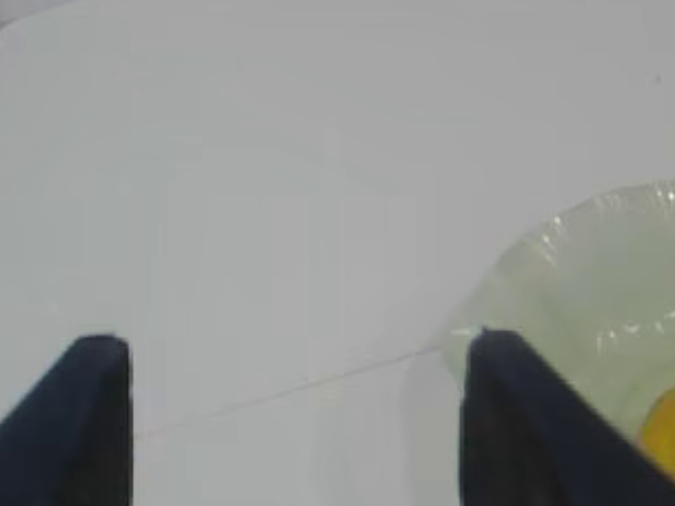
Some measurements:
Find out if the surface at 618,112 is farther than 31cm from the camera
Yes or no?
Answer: Yes
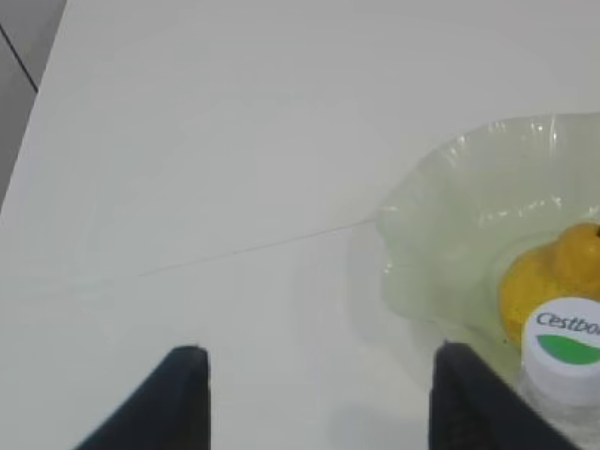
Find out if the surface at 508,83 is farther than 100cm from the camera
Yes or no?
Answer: No
